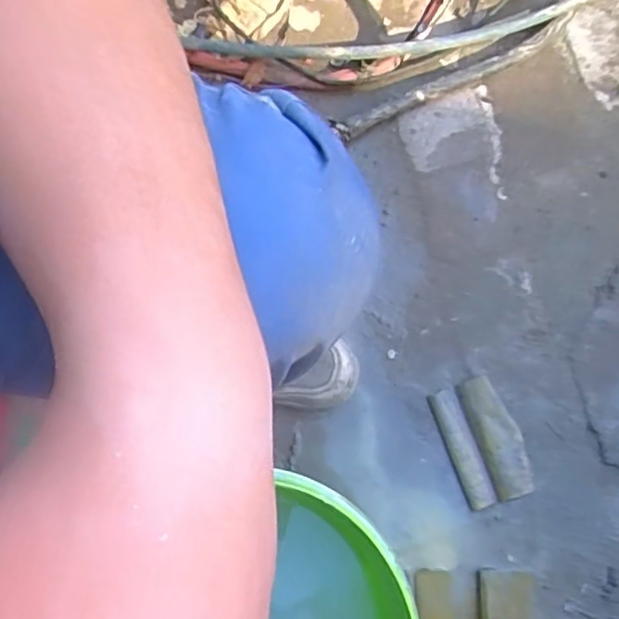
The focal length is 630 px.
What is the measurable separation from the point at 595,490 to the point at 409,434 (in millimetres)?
214

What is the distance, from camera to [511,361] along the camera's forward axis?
2.401 feet

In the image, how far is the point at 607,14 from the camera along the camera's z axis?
32.10 inches

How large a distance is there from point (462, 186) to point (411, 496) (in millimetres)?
375

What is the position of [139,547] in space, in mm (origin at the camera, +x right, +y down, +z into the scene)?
(-40, 56, 149)

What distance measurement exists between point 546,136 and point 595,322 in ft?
0.783

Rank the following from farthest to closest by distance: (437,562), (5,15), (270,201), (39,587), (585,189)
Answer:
(585,189), (437,562), (270,201), (5,15), (39,587)

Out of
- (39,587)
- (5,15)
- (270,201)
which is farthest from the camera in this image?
(270,201)

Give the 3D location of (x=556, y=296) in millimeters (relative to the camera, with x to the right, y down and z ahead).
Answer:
(292, -15, 747)

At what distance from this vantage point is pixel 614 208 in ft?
2.499

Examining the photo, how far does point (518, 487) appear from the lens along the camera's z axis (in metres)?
0.693

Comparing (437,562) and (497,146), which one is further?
(497,146)

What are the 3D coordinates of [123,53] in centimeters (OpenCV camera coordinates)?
(-5.7, -7.9, 19.5)

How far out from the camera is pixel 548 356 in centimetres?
73.2

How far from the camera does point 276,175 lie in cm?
24.9

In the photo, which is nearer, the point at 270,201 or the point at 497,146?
the point at 270,201

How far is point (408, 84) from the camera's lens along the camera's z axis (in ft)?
2.616

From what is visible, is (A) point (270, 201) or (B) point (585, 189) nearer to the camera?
(A) point (270, 201)

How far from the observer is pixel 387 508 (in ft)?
2.325

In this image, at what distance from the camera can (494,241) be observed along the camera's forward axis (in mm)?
761

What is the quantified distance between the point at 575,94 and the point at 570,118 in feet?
0.120

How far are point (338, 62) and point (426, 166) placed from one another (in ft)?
0.560

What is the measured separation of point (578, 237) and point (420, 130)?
232 mm
